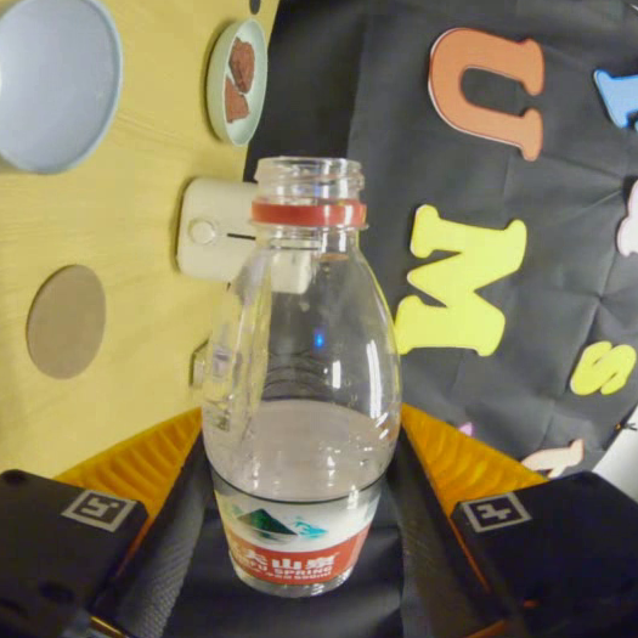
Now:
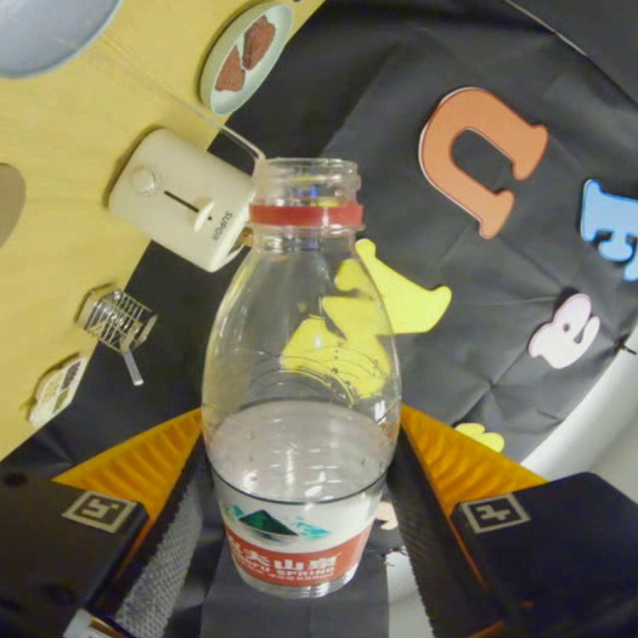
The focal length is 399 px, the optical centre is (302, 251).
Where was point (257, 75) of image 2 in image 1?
[256, 95]
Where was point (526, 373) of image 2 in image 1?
[627, 274]
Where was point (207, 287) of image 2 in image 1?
hidden
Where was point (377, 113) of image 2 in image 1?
[378, 85]
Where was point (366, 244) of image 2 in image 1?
[426, 210]
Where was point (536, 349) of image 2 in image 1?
[626, 247]
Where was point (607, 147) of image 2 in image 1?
[594, 37]
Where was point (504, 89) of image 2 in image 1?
[480, 20]
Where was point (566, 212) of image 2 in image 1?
[592, 108]
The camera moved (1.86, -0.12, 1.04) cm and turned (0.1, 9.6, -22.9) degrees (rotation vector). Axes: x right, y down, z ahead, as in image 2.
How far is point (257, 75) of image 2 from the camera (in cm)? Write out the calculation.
Same point in image 1: (256, 95)
Lens distortion: too large to triangulate
Depth by eye ~ 57.4 cm
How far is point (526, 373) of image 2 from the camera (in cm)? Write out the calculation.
Same point in image 1: (627, 274)
Lens distortion: too large to triangulate
Depth by eye ~ 96.5 cm
